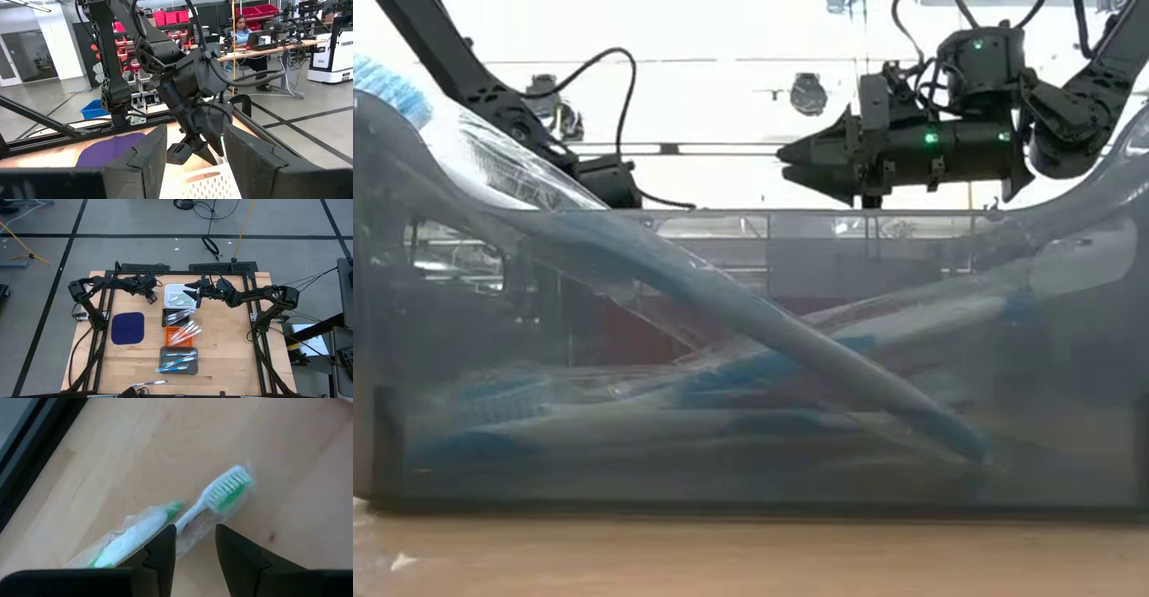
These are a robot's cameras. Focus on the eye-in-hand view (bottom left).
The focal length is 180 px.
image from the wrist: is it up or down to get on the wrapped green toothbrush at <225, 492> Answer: up
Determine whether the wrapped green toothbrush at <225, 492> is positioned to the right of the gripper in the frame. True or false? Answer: true
